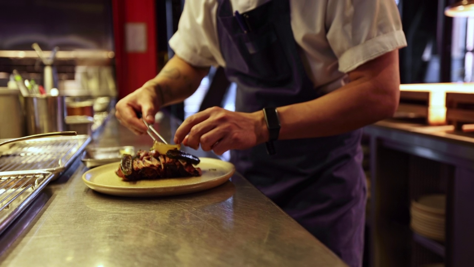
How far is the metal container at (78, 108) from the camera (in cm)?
203.5
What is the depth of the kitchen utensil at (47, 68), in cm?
273.4
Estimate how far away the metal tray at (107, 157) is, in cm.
129.8
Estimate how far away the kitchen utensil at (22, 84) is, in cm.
145.8
